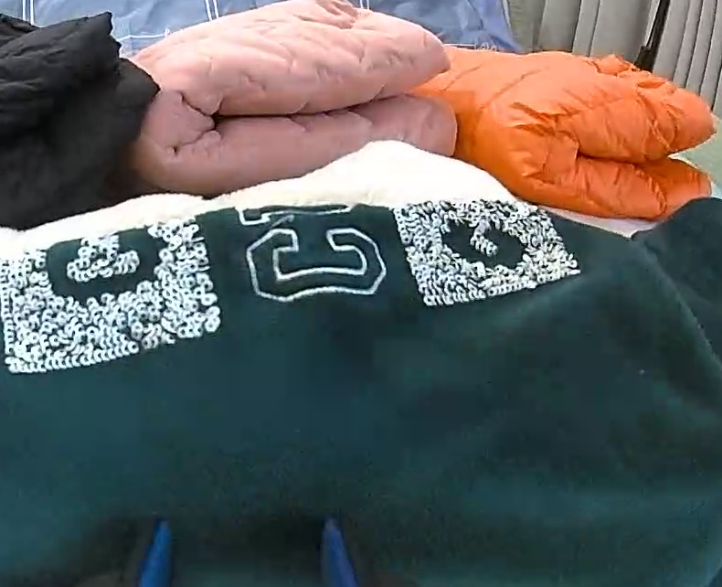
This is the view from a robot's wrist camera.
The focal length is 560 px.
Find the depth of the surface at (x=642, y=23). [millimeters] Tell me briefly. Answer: Approximately 1171 millimeters.
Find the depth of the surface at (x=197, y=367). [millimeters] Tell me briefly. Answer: Approximately 111 millimeters.
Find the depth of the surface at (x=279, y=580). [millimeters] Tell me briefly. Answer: Approximately 94 millimeters.
